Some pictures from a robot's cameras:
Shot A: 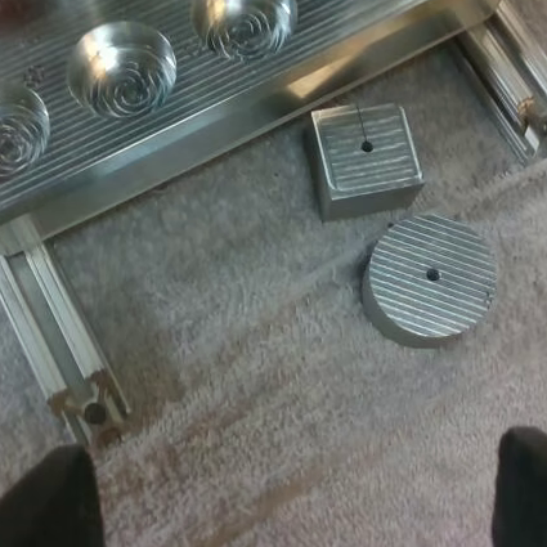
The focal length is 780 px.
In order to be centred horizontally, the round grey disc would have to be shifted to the left.
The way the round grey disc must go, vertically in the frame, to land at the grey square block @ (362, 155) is up.
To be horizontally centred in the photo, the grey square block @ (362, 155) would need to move left.
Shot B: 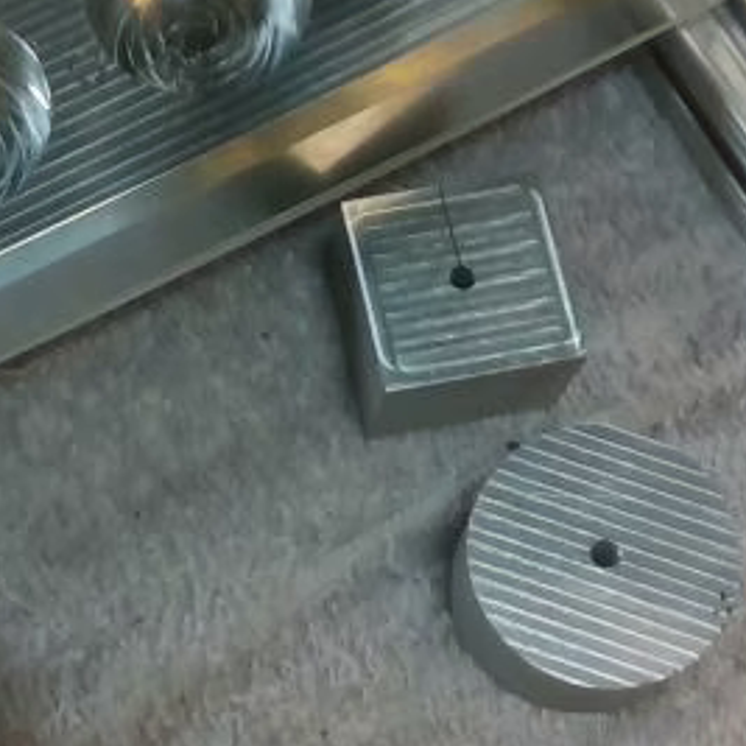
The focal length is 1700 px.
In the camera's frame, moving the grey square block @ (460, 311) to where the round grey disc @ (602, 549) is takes 2.4 centimeters right, 4.4 centimeters down and 1.2 centimeters back.
